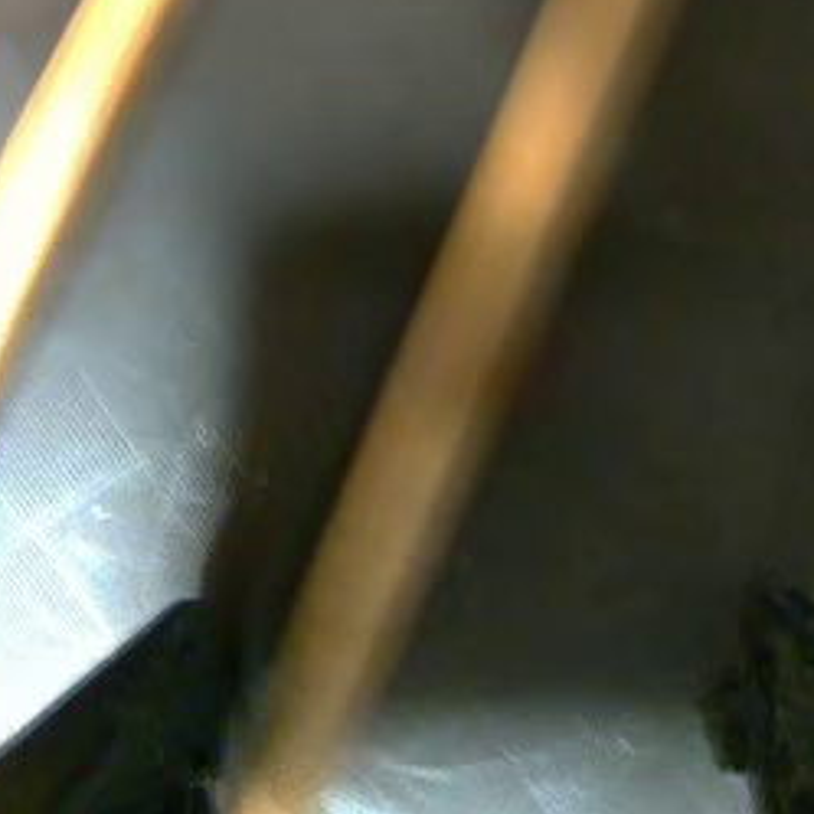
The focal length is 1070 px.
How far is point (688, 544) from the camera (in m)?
0.096
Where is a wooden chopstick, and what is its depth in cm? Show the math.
Location: (547, 161)
Opposite edges: (431, 279), (536, 323)
Apparent size = √((536 − 431)² + (323 − 279)²) = 114 px
Physical size ≈ 1.0 cm
Distance from the camera = focal length × physical size ÷ apparent size = 1070 × 1.0 ÷ 114 = 9.4 cm
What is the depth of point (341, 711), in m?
0.098
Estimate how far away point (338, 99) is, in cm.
9.2
